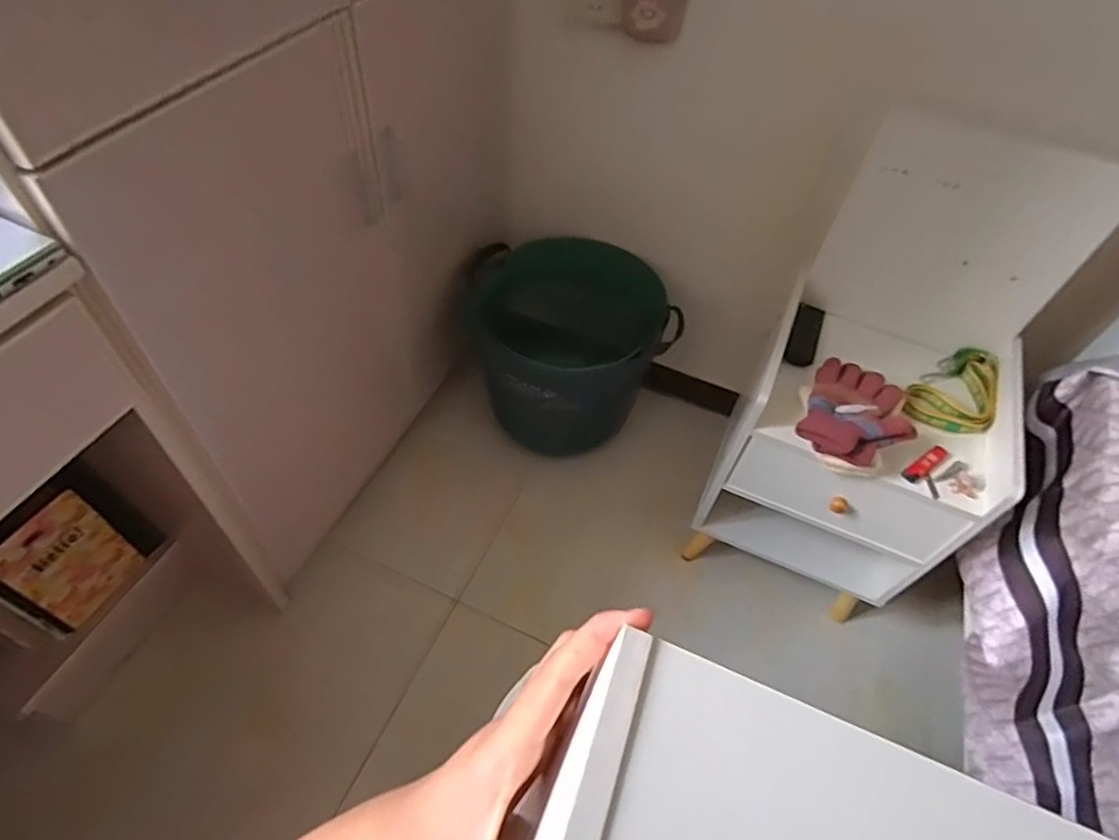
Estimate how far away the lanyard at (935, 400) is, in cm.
89.2
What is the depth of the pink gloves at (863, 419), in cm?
83.0
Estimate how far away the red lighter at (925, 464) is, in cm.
83.1
